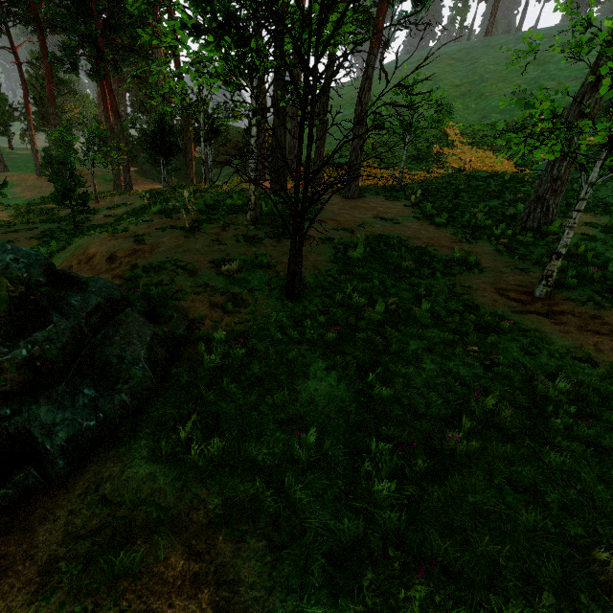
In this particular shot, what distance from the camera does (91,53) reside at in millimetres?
25750

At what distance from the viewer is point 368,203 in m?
14.6

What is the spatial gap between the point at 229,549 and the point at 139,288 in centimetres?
496

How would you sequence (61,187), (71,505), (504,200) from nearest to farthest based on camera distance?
(71,505)
(504,200)
(61,187)

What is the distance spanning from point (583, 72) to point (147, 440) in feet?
164

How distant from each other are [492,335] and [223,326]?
4.52m

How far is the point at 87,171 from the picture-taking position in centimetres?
3762

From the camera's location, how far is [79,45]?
22828mm

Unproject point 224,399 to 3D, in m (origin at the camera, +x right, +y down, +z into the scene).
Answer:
(-0.99, 1.13, 3.71)

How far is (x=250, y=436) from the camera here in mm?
3295

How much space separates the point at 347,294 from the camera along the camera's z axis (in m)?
5.73

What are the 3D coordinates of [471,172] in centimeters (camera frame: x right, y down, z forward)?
(1002, -811, 1859)

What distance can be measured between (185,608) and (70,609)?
0.80 meters

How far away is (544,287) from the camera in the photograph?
649cm

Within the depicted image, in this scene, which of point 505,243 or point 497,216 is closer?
point 505,243

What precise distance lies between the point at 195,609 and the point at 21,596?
1.30 metres

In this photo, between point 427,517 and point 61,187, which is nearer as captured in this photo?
point 427,517

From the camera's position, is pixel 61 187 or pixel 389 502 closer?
pixel 389 502

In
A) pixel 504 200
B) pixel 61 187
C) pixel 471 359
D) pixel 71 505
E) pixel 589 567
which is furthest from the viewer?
pixel 61 187

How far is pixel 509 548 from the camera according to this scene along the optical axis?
2.46 metres

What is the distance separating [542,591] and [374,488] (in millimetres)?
1331

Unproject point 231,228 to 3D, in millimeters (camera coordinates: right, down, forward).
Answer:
(-2357, -2447, 9609)

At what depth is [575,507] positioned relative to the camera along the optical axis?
9.18ft
